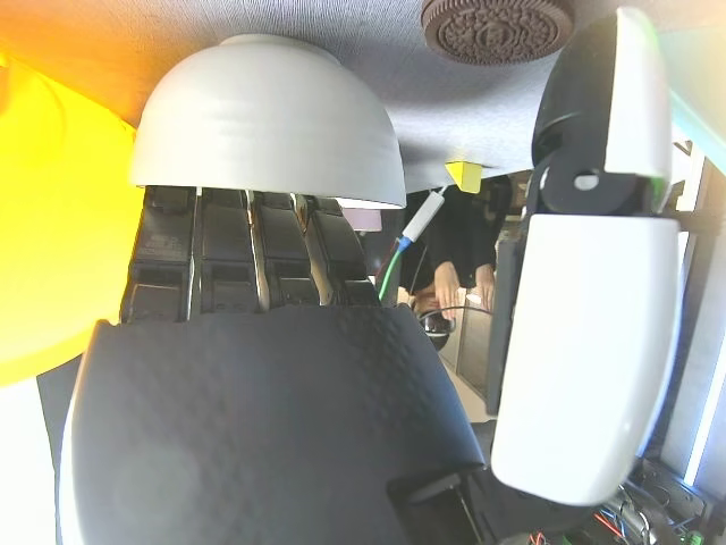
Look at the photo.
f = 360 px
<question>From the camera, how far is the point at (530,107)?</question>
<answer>182 millimeters.</answer>
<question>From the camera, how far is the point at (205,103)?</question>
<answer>105 millimeters.</answer>
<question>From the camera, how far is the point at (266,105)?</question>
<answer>106 millimeters.</answer>
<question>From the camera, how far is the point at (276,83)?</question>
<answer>109 millimeters.</answer>
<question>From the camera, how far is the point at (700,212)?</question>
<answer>361 millimeters.</answer>
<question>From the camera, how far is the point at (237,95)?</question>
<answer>106 millimeters.</answer>
